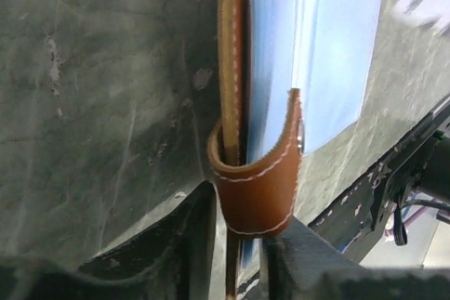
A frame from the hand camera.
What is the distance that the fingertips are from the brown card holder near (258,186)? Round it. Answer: 6 cm
